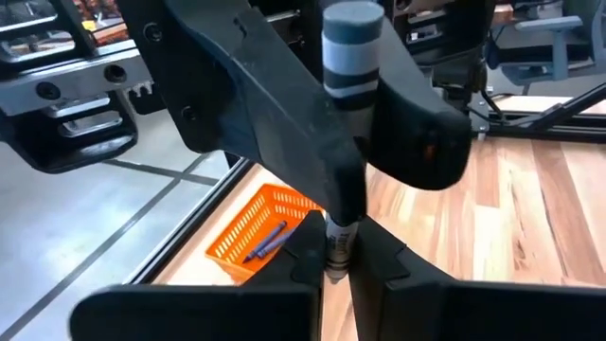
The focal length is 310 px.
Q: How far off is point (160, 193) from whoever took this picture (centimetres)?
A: 214.0cm
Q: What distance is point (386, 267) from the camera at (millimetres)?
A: 65mm
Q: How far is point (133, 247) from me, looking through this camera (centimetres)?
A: 175.1cm
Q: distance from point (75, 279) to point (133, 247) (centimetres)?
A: 31.3cm
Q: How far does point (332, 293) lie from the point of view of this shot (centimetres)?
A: 38.3cm
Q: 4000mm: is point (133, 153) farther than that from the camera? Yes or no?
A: no
